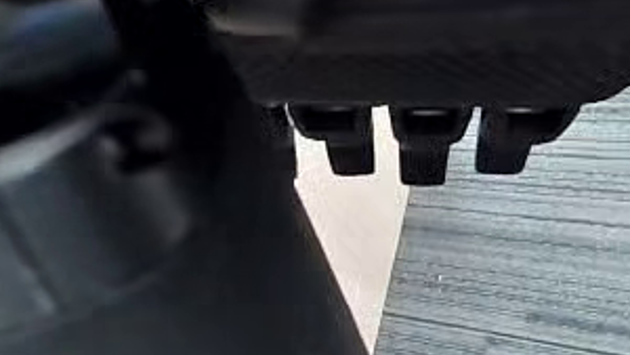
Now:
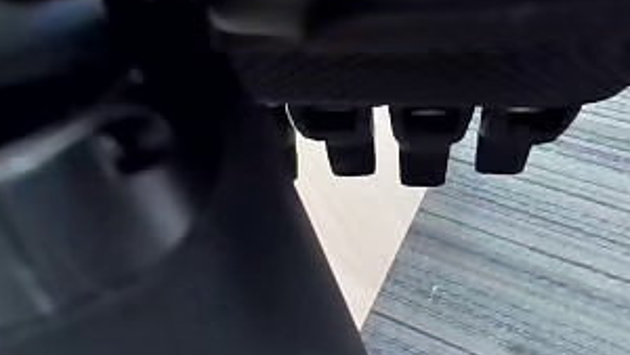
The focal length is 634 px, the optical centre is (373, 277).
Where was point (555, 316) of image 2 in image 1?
[565, 277]
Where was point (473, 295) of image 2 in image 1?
[481, 275]
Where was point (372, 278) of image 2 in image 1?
[377, 279]
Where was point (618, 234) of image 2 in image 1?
[607, 183]
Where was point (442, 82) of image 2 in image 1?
on the gripper
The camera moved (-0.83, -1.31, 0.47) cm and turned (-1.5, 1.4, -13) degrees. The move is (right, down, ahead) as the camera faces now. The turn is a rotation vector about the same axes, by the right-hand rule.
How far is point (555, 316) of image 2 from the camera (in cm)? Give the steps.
Match in image 1: (565, 277)
Lens distortion: small
With the camera's turn undone = (565, 277) rotated by (1.5, -1.4, 13) degrees = (545, 302)
Disparity in y = 302 − 316 = -14 px
Pixels from centre = 302 − 277 = 25 px
Depth = (focal length × move down − pixels from centre × move ahead) / disparity = (634 × (-1.31) − 25 × 0.47) / (-14) = (-830.54 − 11.75) / (-14) = -842.29 / (-14) = 60.2 cm
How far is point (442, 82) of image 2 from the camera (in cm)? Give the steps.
Match in image 1: it moves with the camera, so can't triangulate
Depth by eye ≈ 7.2 cm
